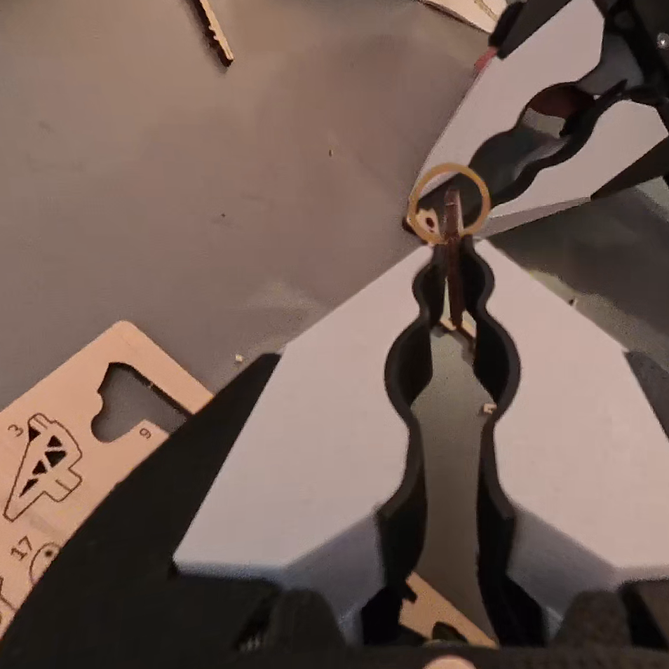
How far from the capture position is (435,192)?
232mm

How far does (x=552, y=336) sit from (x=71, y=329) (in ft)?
0.377

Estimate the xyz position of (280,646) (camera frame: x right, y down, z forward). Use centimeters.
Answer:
(-0.4, 3.0, 6.0)

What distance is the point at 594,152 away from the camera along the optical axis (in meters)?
0.206

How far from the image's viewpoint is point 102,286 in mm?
159

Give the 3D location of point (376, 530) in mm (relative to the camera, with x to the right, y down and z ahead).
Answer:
(6, 23, 70)

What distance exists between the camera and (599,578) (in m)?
0.059

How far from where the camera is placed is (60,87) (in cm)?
17.1

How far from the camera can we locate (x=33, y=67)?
0.169 metres

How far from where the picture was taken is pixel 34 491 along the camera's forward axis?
13.6 centimetres

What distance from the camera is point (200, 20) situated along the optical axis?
0.674 ft

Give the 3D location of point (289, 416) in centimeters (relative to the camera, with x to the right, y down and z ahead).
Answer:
(-0.5, 1.1, 8.6)

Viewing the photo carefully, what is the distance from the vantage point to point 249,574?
0.068 metres
